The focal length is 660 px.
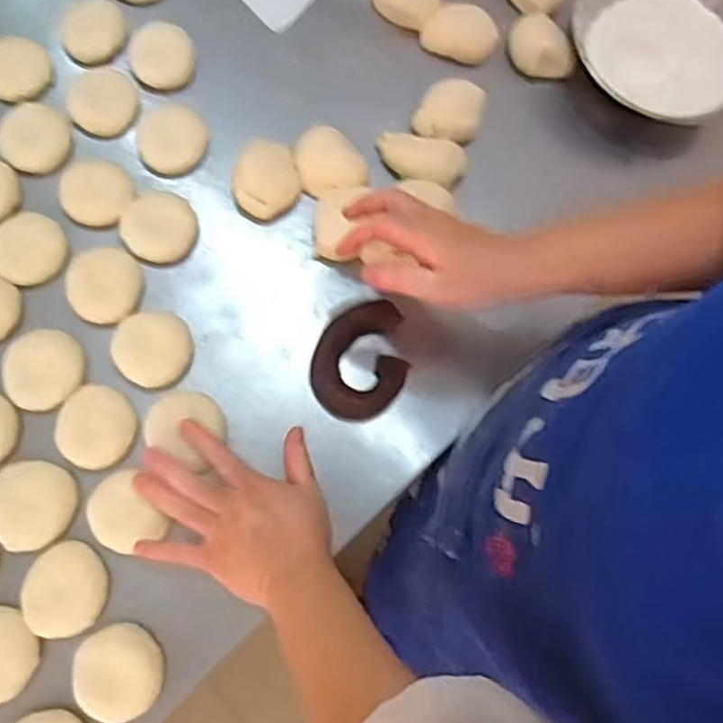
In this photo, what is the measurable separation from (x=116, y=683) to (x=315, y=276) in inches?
14.70

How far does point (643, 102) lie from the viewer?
0.70m

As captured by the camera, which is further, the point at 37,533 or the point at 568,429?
the point at 37,533

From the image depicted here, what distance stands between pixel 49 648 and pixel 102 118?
0.47 metres

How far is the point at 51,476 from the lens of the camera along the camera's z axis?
21.38 inches

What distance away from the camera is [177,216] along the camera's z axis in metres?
0.59

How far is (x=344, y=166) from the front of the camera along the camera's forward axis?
2.011ft

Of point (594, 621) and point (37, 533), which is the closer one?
point (594, 621)

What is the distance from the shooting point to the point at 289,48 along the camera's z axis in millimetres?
660

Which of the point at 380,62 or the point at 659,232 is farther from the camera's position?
the point at 380,62

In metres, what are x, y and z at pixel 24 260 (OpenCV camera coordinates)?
(-0.310, -0.094, 0.570)

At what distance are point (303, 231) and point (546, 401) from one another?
11.10 inches

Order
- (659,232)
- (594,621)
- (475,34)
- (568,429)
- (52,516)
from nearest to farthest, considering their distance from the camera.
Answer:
1. (594,621)
2. (568,429)
3. (659,232)
4. (52,516)
5. (475,34)

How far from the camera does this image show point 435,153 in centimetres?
62.9

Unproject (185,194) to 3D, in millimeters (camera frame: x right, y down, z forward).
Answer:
(-171, -163, 610)

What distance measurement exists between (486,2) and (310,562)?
58.1 cm

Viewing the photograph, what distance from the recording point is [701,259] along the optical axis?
42.8 cm

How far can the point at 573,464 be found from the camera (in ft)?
1.20

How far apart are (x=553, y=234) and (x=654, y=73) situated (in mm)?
357

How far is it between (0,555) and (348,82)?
0.55 meters

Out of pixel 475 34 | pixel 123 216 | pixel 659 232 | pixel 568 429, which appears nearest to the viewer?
pixel 568 429

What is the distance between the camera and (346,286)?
0.62 m

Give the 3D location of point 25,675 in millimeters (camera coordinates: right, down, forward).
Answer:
(-264, 243, 517)
